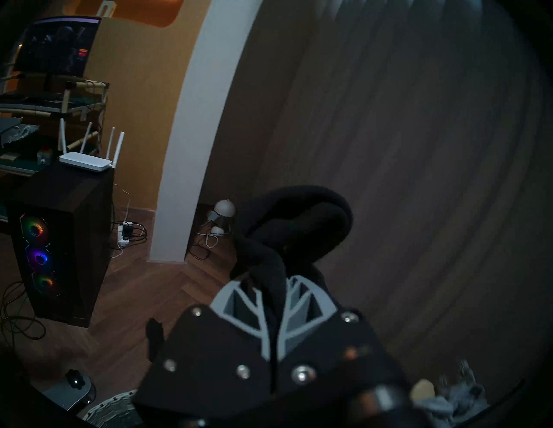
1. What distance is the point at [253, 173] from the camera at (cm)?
Around 214 centimeters
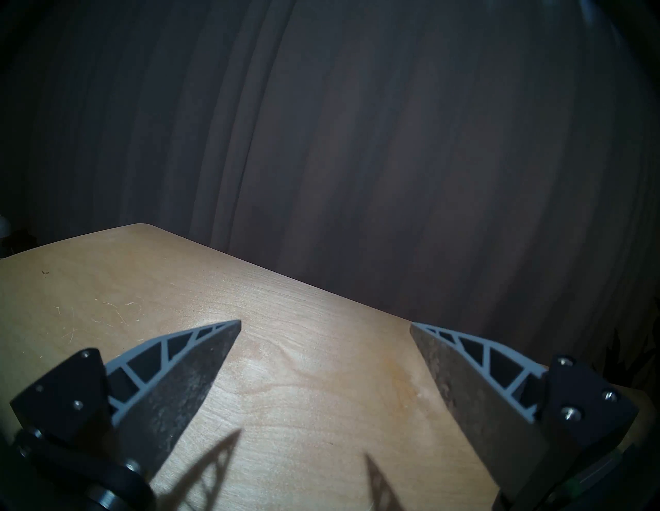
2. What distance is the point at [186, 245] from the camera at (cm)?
Around 38 centimeters
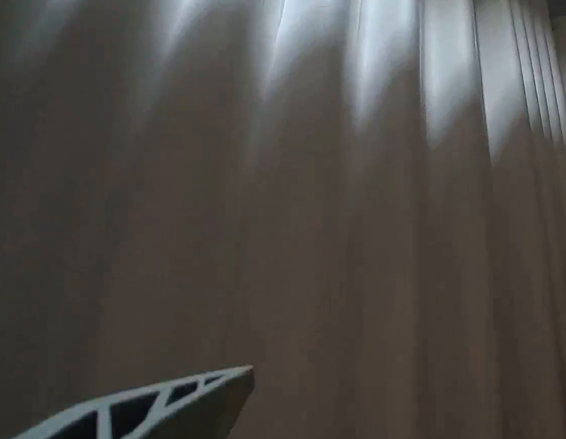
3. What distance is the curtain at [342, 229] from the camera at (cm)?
Around 102 centimeters
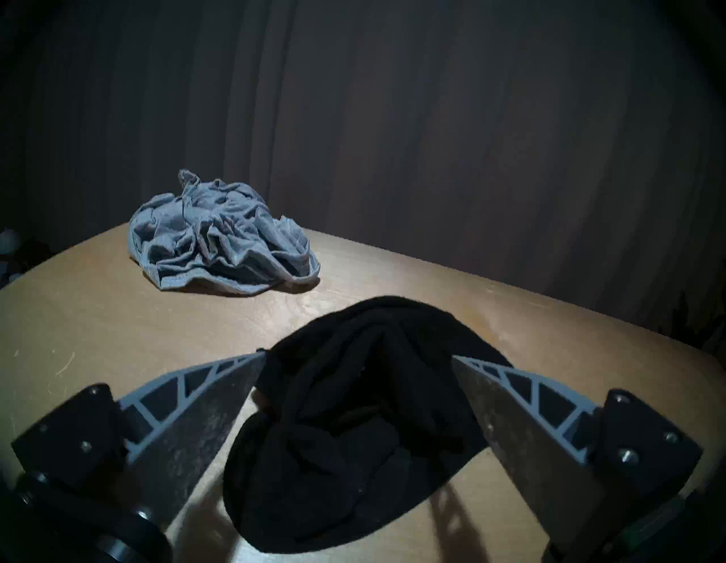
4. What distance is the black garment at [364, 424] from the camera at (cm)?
Around 14 centimeters
